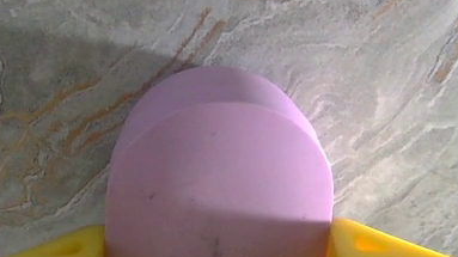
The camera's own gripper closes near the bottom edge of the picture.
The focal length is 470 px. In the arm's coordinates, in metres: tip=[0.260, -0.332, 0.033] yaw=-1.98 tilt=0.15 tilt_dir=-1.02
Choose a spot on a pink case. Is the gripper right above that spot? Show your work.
Pink case: at (218, 222)
Going straight down, the gripper lands at: (213, 250)
Gap right in the image ≈ -0.001 m
Gap up in the image ≈ 0.014 m
Image right, in the arm's axes = (cos(yaw), sin(yaw)) = (cos(-1.98), sin(-1.98)) = (-0.398, -0.917)
Image up, in the arm's axes = (-sin(yaw), cos(yaw)) = (0.917, -0.398)
Move = gap right × image right + gap up × image up = -0.001 × (-0.398, -0.917) + 0.014 × (0.917, -0.398) = (0.013, -0.005) m
New position = tip + move = (0.260, -0.332) + (0.013, -0.005) = (0.273, -0.337) m
Length of the move = √(0.013² + (-0.005)²) = 0.014 m
Lined up (within 0.02 m)? 0.014 < 0.02, so yes
